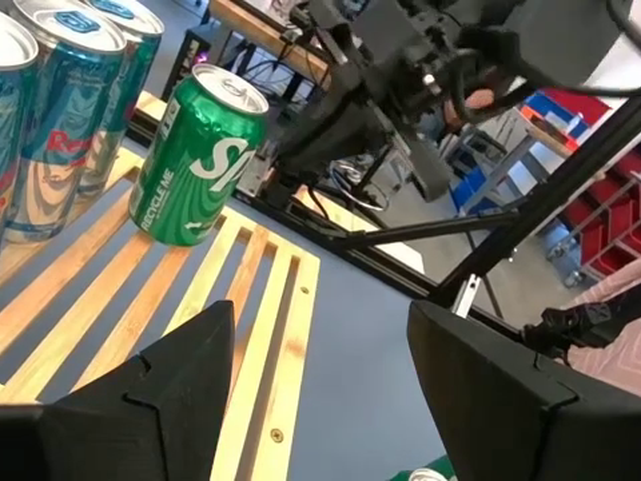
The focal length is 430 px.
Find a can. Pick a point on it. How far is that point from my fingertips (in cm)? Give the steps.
Where the fingertips would meet: at (322, 320), depth ≈ 11.0 cm
Can: at (195, 158), depth ≈ 26.8 cm
Ahead = object depth − fingertip depth = 26.8 − 11.0 = 15.8 cm
Right of the fingertips ≈ -6.4 cm
Down from the fingertips ≈ -7.3 cm
Total distance = √(ahead² + right² + down²) = √(15.8² + (-6.4)² + (-7.3)²) = 18.5 cm
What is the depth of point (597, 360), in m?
2.155
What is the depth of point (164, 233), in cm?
30.6
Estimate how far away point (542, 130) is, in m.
3.527
